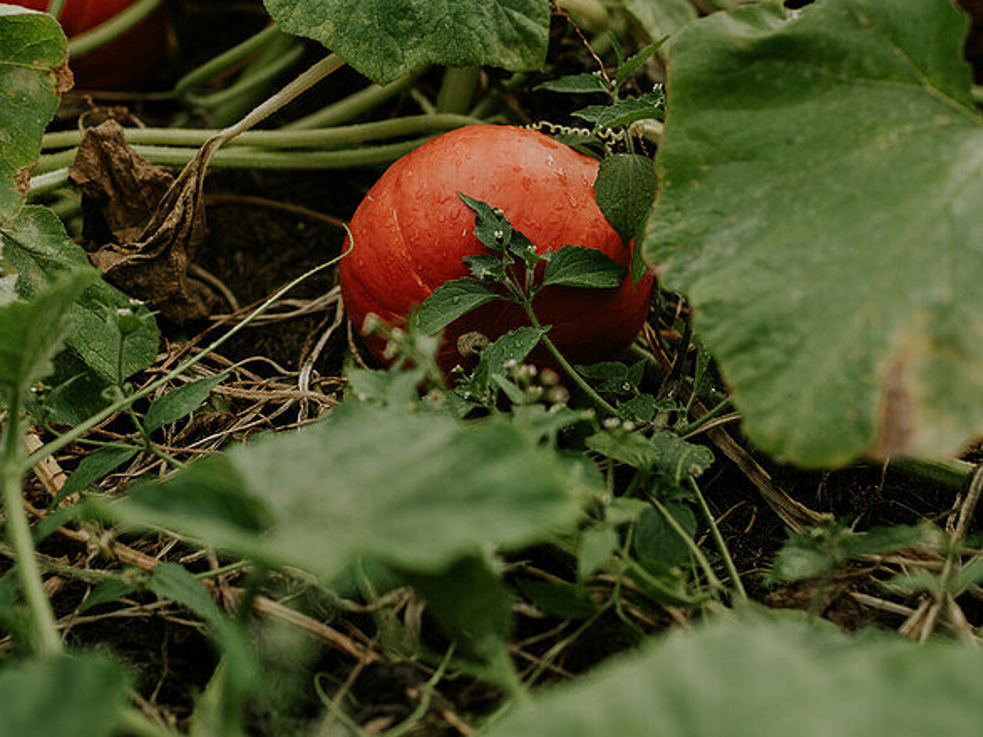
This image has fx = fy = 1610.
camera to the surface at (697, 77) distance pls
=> ~895 mm.
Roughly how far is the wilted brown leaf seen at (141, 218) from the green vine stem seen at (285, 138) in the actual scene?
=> ~132 mm.
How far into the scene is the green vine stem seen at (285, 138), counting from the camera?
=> ~1187 mm.
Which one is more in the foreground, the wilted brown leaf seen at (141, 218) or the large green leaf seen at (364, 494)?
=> The large green leaf.
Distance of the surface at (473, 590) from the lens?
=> ~763 mm.
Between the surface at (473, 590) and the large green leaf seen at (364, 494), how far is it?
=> ~106 mm.
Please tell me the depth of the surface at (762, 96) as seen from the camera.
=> ~892 mm.
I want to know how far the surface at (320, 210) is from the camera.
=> ~1267 mm.
